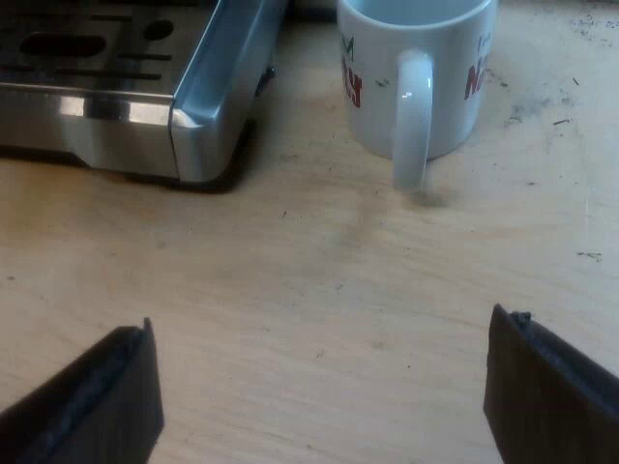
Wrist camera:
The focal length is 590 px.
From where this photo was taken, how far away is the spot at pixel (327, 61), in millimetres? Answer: 406 millimetres
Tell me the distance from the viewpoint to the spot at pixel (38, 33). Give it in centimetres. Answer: 36.4 centimetres
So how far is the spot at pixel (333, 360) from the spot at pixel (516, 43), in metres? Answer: 0.250 metres
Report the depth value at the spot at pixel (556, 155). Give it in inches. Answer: 13.5 inches
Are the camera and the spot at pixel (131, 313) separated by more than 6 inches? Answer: yes
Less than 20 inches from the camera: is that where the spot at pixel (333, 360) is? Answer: yes
